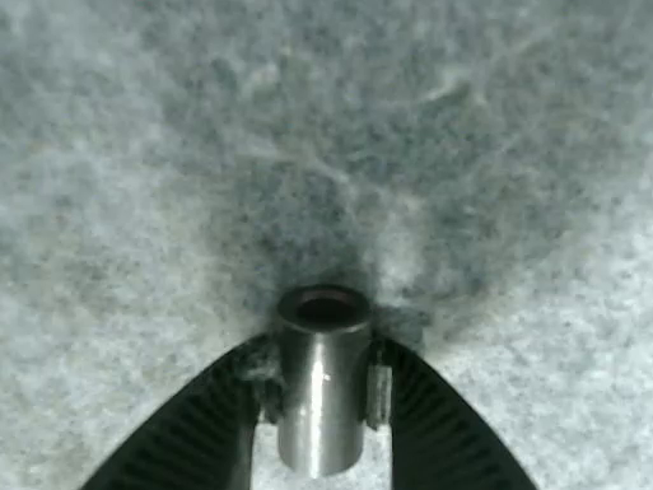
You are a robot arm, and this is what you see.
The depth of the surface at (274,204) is 0.13 m.
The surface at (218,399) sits 0.10 m from the camera.
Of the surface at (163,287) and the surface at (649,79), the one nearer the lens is the surface at (649,79).
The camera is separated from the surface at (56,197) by 0.13 m.
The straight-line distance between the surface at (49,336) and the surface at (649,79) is 0.15 m.
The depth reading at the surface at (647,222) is 0.12 m.
